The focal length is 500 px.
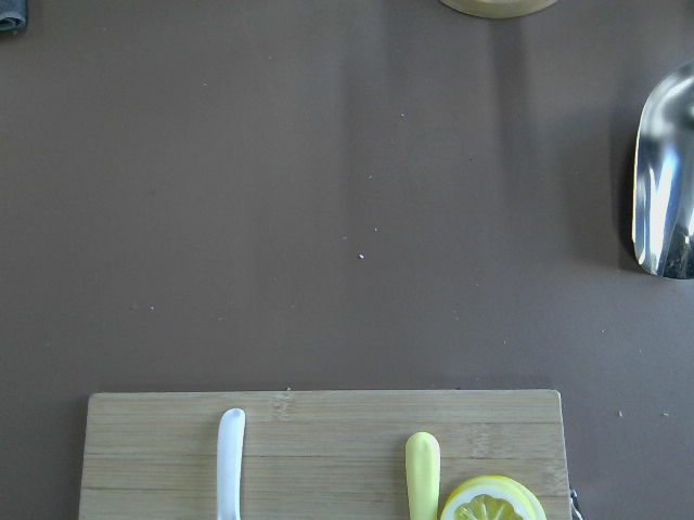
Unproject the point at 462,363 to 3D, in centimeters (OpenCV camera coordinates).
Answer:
(8.1, 7.5, 35.5)

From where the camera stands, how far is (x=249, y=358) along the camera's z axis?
373 millimetres

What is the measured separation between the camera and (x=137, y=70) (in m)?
0.435

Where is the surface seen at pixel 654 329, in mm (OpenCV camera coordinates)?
(211, 49, 346)

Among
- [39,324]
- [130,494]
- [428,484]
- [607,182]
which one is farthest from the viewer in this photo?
[39,324]

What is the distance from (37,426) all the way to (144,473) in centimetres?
10.4

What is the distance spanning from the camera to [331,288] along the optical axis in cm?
37.7

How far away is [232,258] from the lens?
39.1 centimetres

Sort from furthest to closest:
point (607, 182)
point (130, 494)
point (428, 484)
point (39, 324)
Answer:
point (39, 324)
point (607, 182)
point (130, 494)
point (428, 484)

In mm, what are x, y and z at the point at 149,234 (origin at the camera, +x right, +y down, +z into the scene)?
(-160, -19, 403)

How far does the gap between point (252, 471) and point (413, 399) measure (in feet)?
0.392

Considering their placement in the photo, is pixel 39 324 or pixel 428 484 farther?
pixel 39 324

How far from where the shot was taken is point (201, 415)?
1.150ft

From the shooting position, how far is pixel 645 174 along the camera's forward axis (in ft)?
1.110

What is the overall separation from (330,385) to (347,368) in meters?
0.017

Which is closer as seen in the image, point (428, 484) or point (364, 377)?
point (428, 484)

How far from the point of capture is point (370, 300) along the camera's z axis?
37.2cm

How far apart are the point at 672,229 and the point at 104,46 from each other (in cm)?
48.0

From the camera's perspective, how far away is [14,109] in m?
0.441

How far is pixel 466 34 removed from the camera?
408 mm

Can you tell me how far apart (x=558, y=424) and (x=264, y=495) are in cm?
20.0

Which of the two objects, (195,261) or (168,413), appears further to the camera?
(195,261)

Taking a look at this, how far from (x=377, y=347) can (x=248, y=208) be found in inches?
5.85
